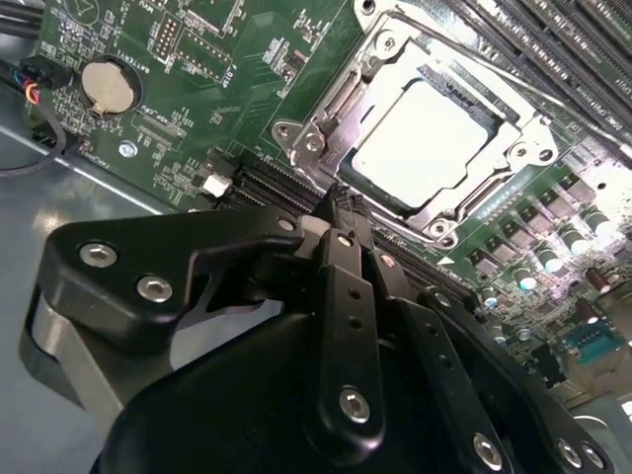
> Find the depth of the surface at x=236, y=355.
7.0cm.
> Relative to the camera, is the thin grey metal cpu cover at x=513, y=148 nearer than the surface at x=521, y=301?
Yes.
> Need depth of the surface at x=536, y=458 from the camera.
7.8cm.
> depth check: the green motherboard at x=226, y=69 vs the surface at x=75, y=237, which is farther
The green motherboard at x=226, y=69.
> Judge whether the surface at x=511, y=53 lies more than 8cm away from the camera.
Yes.
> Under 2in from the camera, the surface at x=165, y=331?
No.
